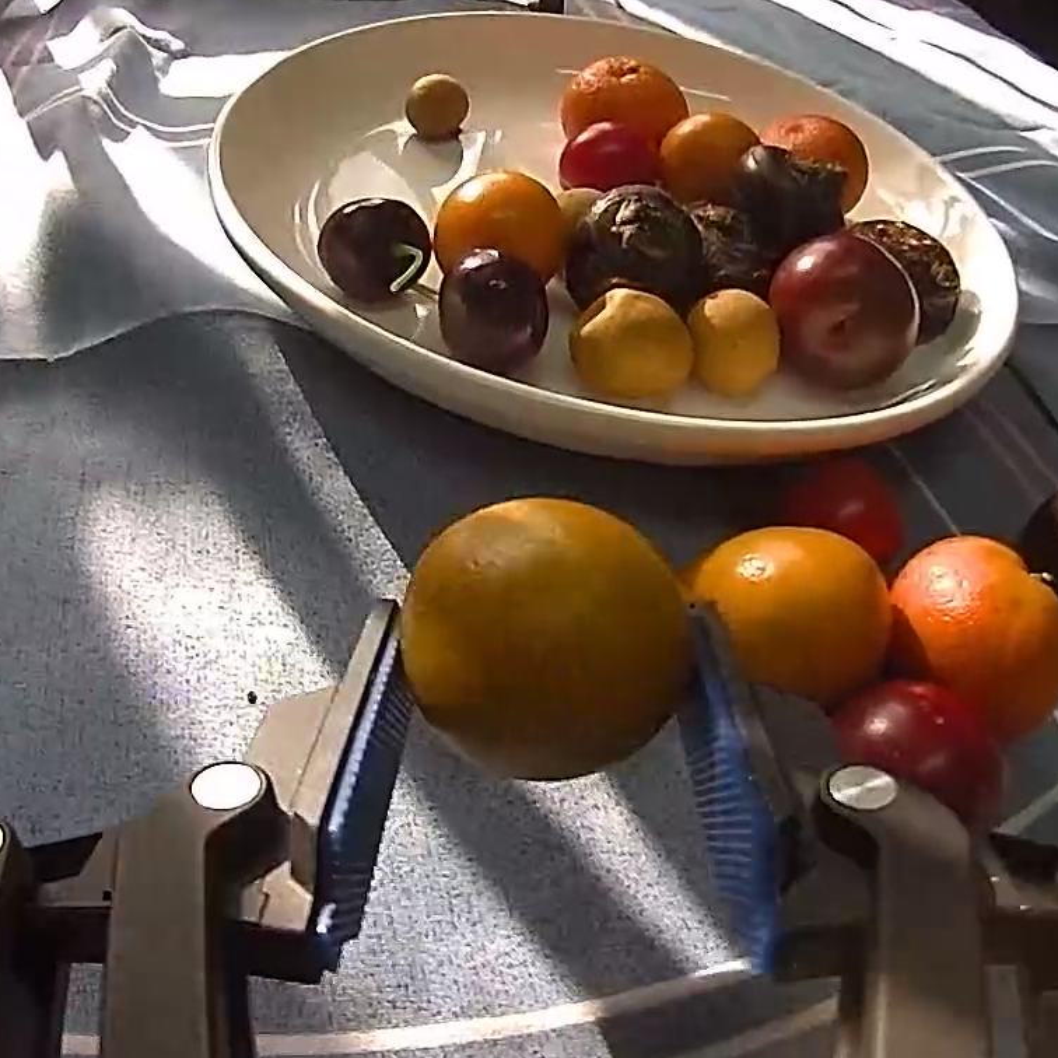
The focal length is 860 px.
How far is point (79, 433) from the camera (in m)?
0.185
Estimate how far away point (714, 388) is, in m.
0.212
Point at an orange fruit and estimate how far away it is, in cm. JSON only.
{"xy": [981, 622], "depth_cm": 13.9}
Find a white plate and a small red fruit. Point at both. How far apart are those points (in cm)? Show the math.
White plate: at (312, 136), depth ≈ 27.0 cm
Small red fruit: at (608, 154), depth ≈ 26.0 cm
Difference in the image plane ≈ 9.8 cm
Depth difference = 27.0 - 26.0 = 1.0 cm
Distance = √(difference in the image plane² + depth difference²) = √(9.8² + 1.0²) = 9.9 cm
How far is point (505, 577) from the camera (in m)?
0.100
